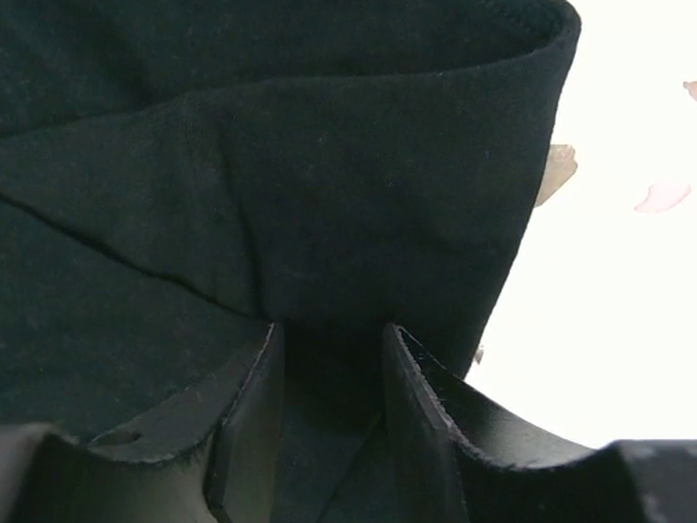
Not the pixel distance, the real one: how far is point (134, 207) from point (204, 390)?
[A] 2.6 in
[B] 4.6 in
A
Give the depth of point (204, 390) relative to the camera.
[A] 9.0 in
[B] 5.9 in
[C] 3.8 in
[D] 13.9 in
C
Distance, point (171, 321) to point (565, 226)?
[A] 7.8 in
[B] 4.4 in
B
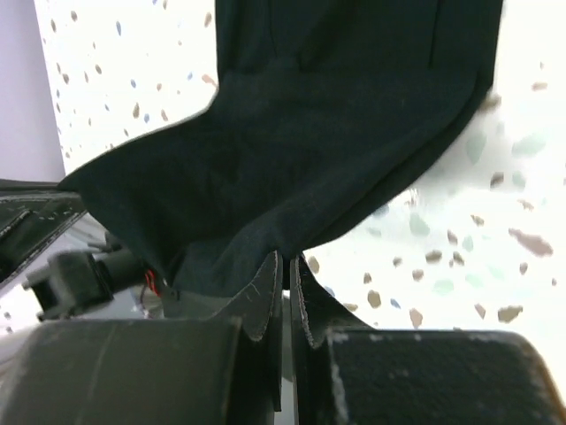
Not the pixel distance, the real one: how far is point (547, 101) from point (374, 43)?
[A] 4.9 in
[B] 9.4 in
A
Give the depth of point (547, 101) relative to the camera.
[A] 5.5 in
[B] 8.7 in
B
Distance, point (87, 47) to point (21, 224)?
[A] 25.7 in
[B] 6.9 in
[C] 10.7 in
[D] 16.6 in
D
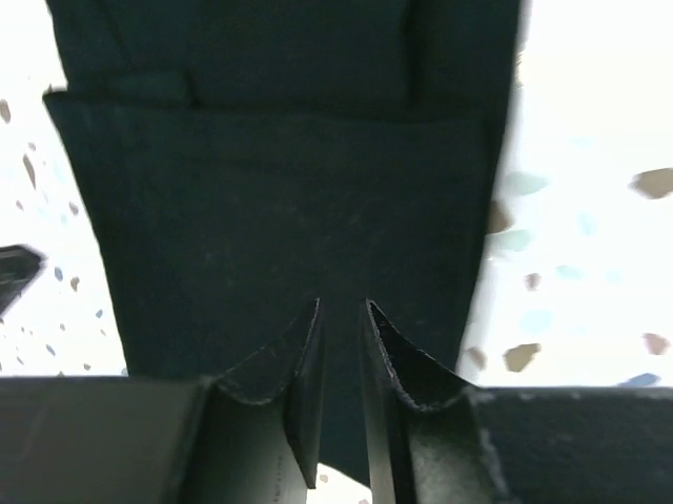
Not the pixel distance, the real one: how far is point (258, 228) from point (511, 47)?
[A] 5.6 in
[B] 8.3 in
[C] 3.8 in
A
Give the depth of point (624, 342) relative to the camera.
[A] 10.6 in
[B] 4.2 in
[C] 6.7 in
C
Distance, point (576, 176) to point (624, 342)?
[A] 8.5 in
[B] 2.9 in
[C] 14.7 in
[D] 4.9 in
B
